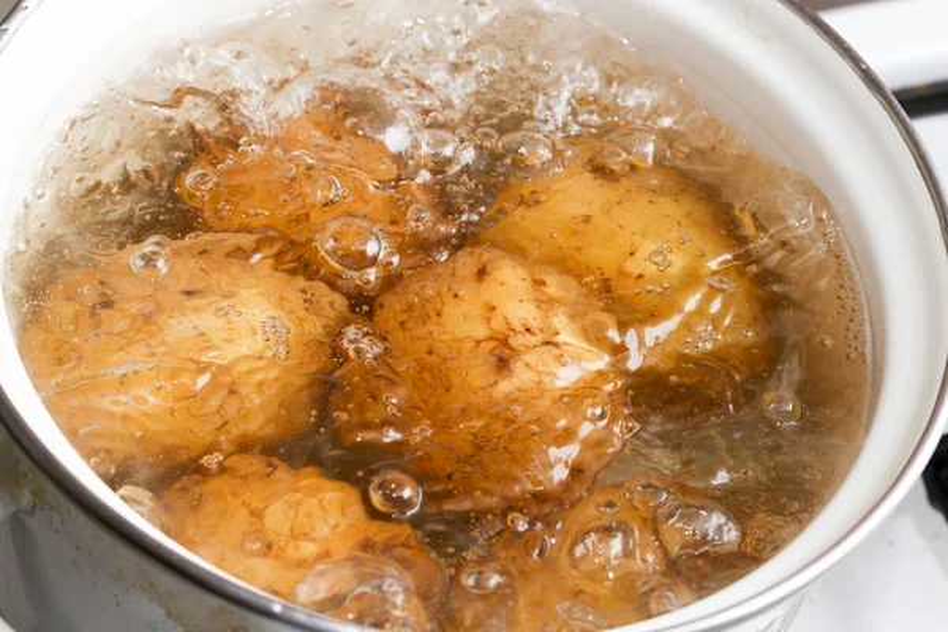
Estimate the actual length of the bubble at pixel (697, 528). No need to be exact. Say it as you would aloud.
eighteen millimetres
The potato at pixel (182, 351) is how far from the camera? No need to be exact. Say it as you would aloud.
three hundred forty millimetres
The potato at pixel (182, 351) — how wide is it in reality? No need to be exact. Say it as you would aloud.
forty-eight millimetres
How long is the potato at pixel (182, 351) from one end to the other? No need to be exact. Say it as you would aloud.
seventy-one millimetres
